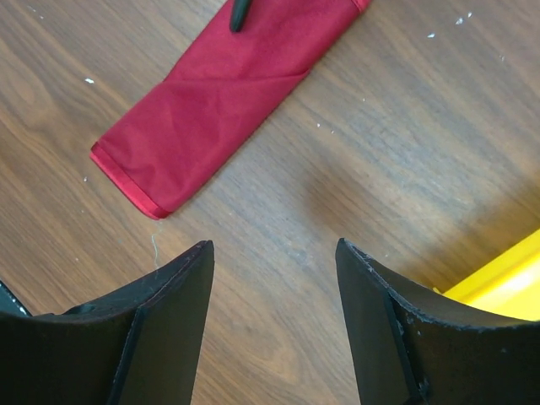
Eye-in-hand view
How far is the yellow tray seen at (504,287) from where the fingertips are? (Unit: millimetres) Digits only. 134
